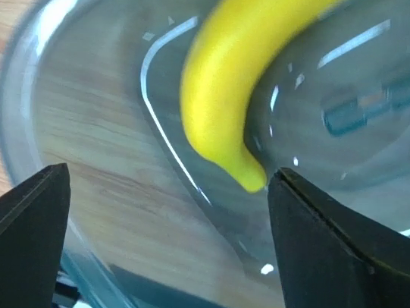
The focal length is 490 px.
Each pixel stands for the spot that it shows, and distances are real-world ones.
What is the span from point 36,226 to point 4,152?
111mm

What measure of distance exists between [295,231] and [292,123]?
0.16m

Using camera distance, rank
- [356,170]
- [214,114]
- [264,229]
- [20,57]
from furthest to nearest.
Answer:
[264,229] → [356,170] → [214,114] → [20,57]

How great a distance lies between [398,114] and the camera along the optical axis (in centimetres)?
26.2

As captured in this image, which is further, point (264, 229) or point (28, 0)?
point (264, 229)

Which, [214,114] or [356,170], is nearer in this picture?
[214,114]

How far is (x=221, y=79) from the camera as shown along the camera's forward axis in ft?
0.74

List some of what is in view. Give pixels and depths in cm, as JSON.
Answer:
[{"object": "grey tray", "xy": [31, 51], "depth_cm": 18.9}]

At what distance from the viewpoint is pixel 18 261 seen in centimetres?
9.8

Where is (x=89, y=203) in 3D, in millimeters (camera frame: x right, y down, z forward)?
(-75, 32, 313)

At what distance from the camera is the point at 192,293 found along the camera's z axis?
1.094ft

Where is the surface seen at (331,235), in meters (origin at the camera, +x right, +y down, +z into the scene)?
(0.023, 0.015, 0.093)

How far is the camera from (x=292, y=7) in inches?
8.11

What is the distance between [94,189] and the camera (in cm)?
30.7

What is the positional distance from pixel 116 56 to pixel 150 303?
0.17 meters

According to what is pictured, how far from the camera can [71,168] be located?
30.3cm

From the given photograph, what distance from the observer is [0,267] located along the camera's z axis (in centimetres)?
8.8
